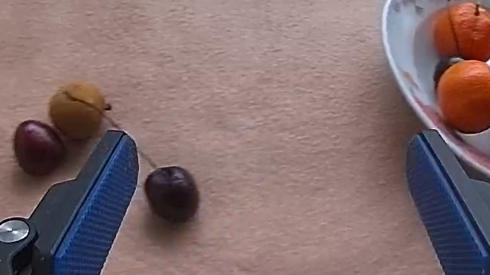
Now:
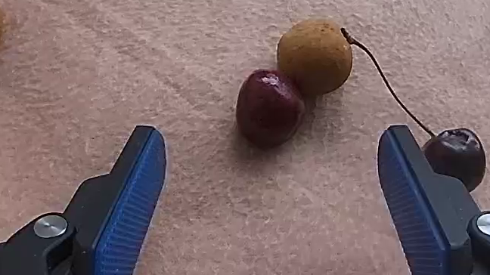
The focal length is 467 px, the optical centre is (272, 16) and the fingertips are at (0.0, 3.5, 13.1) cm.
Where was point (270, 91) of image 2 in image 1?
[29, 136]
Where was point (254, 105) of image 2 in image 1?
[23, 146]
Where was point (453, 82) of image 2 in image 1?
[207, 126]
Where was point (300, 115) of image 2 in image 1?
[53, 154]
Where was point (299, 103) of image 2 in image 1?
[55, 144]
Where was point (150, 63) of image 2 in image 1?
out of view
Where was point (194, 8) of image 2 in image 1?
[9, 75]
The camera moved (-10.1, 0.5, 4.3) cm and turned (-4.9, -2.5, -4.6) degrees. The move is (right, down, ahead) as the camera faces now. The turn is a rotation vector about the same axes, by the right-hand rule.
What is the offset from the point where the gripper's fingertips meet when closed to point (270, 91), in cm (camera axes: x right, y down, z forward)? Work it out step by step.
Match in image 1: (29, 136)
Lens distortion: too large to triangulate
Depth ≈ 14.4 cm
Right of the camera = (x - centre x) * depth / focal length = (270 - 272) * 14.4 / 467 = -0.1 cm
Down from the camera = (y - centre y) * depth / focal length = (91 - 16) * 14.4 / 467 = 2.3 cm
Offset = (right, down, depth) - fingertips = (-0.1, 2.3, 14.4) - (0.0, 3.5, 13.1) = (-0.1, -1.2, 1.3) cm
Between the fingers? no
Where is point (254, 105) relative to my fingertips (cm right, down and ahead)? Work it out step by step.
Match in image 1: (23, 146)
Lens distortion: too large to triangulate
Depth ≈ 14.2 cm
Right of the camera = (x - centre x) * depth / focal length = (254 - 272) * 14.2 / 467 = -0.5 cm
Down from the camera = (y - centre y) * depth / focal length = (105 - 16) * 14.2 / 467 = 2.7 cm
Offset = (right, down, depth) - fingertips = (-0.5, 2.7, 14.2) - (0.0, 3.5, 13.1) = (-0.5, -0.8, 1.1) cm
Between the fingers? maybe
